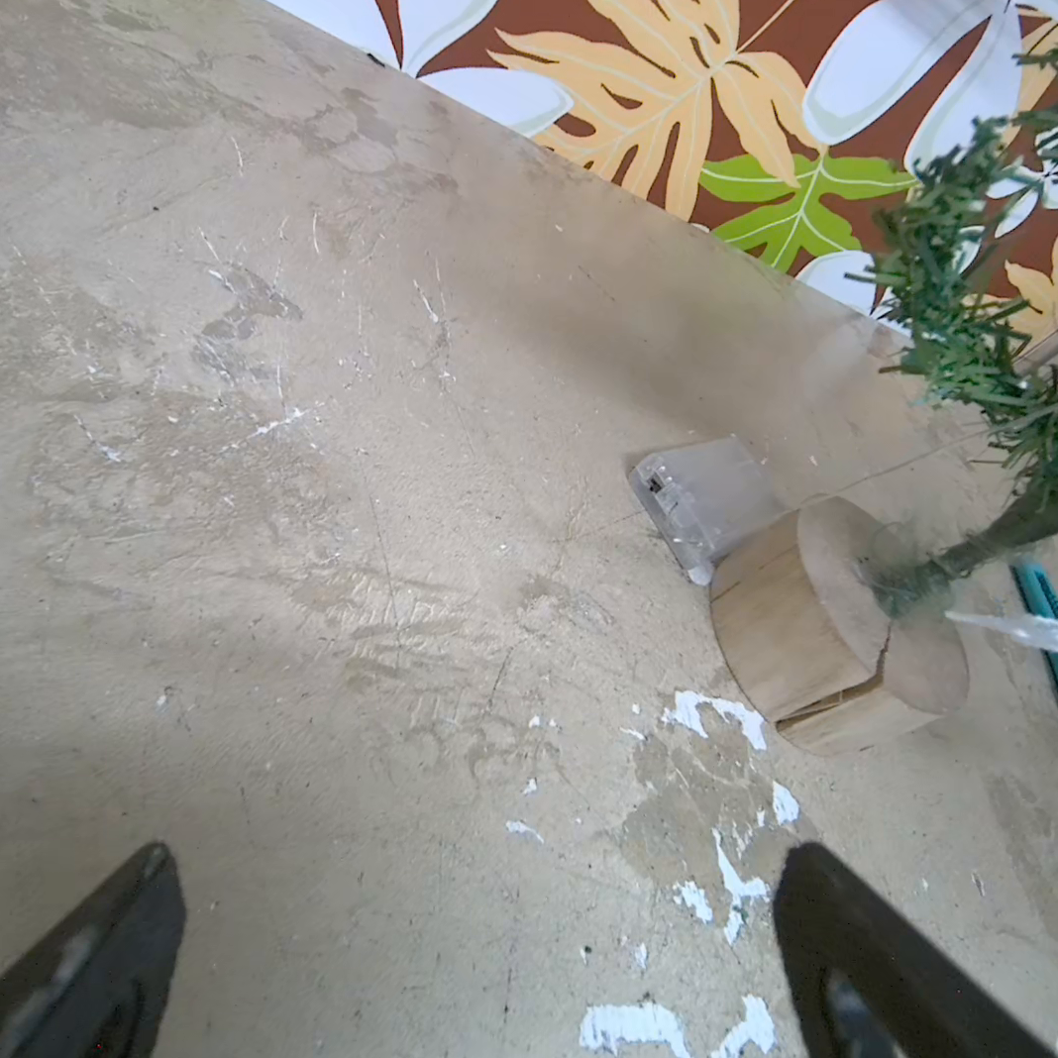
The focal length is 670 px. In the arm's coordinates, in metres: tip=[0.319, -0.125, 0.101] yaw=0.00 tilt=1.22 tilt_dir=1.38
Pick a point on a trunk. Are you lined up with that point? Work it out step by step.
Trunk: at (1032, 521)
Where the gripper would land, going straight down: (304, 973)
Offset right in the picture ≈ 0.195 m
Offset up in the picture ≈ 0.119 m
Picture right, in the arm's axes = (cos(yaw), sin(yaw)) = (cos(0.00), sin(0.00)) = (1.000, 0.000)
Picture up, in the arm's axes = (-sin(yaw), cos(yaw)) = (0.000, 1.000)
Move = offset right × picture right + offset up × picture up = 0.195 × (1.000, 0.000) + 0.119 × (0.000, 1.000) = (0.195, 0.119) m
Goal = tip + move = (0.319, -0.125) + (0.195, 0.119) = (0.514, -0.006) m
Distance to move = √(0.195² + 0.119²) = 0.228 m
Lined up (within 0.02 m)? 0.228 ≥ 0.02, so no
